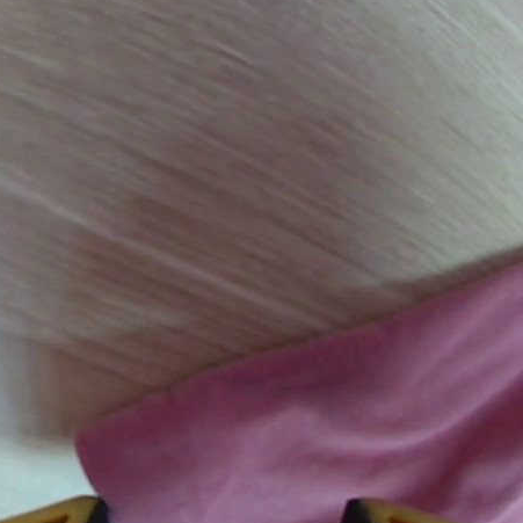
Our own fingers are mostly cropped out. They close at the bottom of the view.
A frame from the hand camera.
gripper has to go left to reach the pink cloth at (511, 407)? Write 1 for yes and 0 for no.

0

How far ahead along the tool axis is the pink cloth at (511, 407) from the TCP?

3.4 cm

